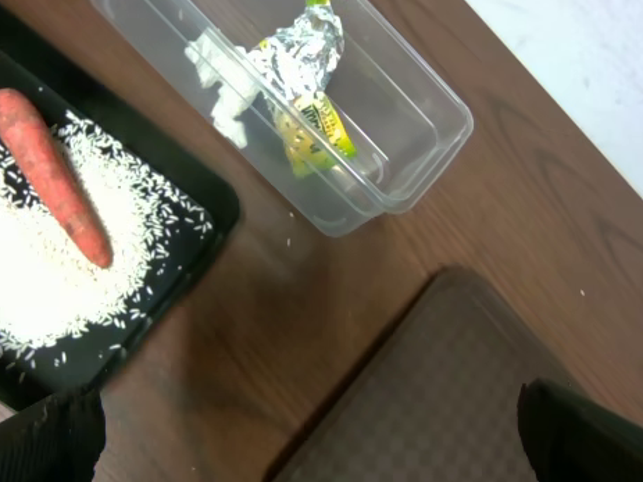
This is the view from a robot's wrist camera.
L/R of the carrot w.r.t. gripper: Left
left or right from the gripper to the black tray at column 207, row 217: Left
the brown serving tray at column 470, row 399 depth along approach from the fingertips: 22 centimetres
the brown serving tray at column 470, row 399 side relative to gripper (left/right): Right
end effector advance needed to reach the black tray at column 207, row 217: 25 centimetres
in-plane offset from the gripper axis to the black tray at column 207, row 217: Left: 8 centimetres, down: 6 centimetres
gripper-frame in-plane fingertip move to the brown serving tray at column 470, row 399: Right: 14 centimetres, down: 22 centimetres
